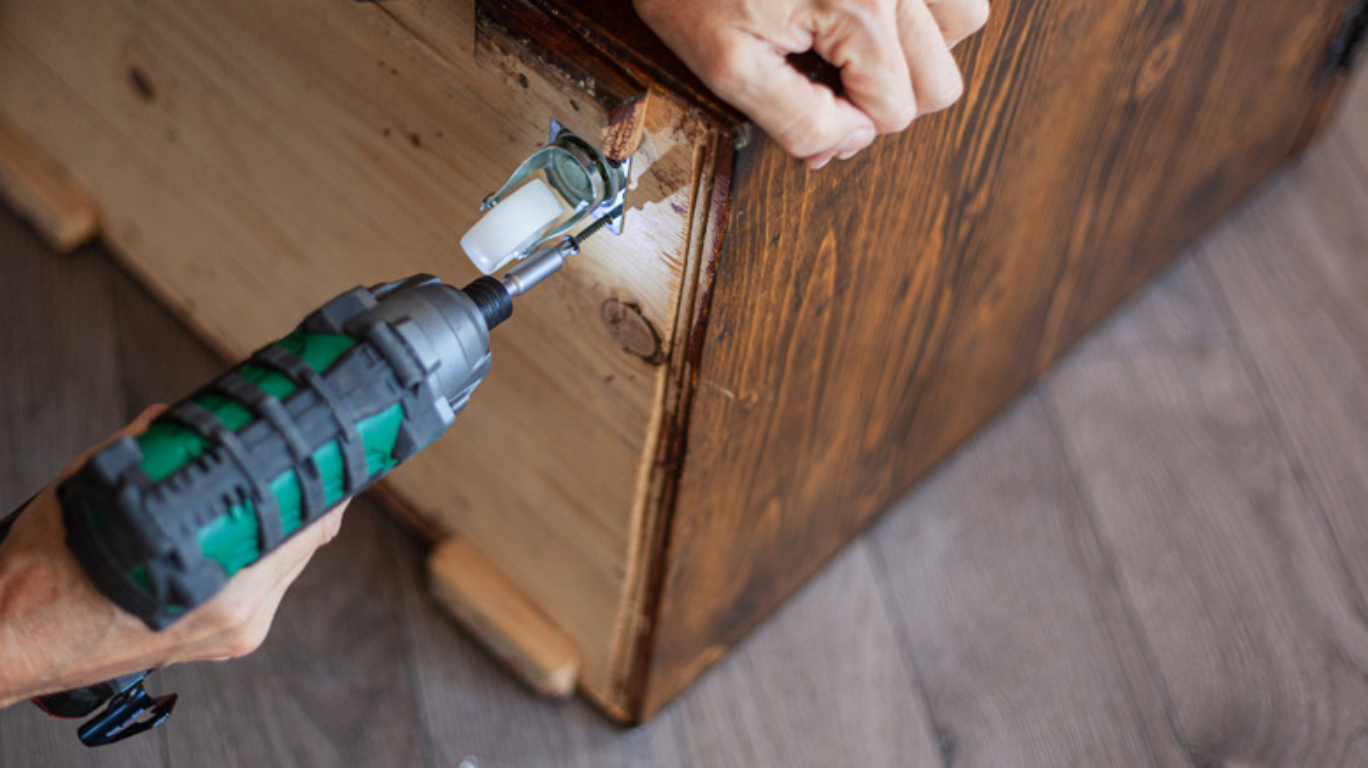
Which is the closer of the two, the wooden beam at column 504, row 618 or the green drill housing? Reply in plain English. Of the wooden beam at column 504, row 618 and the green drill housing, the camera is closer to the green drill housing.
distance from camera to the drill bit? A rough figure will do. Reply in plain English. The range from the camera to the drill bit is 75 cm.
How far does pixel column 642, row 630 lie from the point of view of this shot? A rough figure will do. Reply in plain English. The estimated depth of pixel column 642, row 630 from the camera is 96 cm.
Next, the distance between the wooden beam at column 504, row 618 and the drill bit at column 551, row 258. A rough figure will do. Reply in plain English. The segment joining the wooden beam at column 504, row 618 and the drill bit at column 551, row 258 has a length of 33 cm.
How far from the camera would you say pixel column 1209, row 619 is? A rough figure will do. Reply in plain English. From the viewpoint of this photo, pixel column 1209, row 619 is 112 cm away.
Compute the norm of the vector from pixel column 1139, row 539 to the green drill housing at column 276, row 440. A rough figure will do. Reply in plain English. distance from pixel column 1139, row 539 to the green drill housing at column 276, row 440 is roughly 66 cm
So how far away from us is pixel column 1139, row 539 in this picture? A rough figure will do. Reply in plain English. Pixel column 1139, row 539 sits 116 cm from the camera.
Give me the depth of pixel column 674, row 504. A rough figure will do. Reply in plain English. By my estimate, pixel column 674, row 504 is 87 cm from the camera.
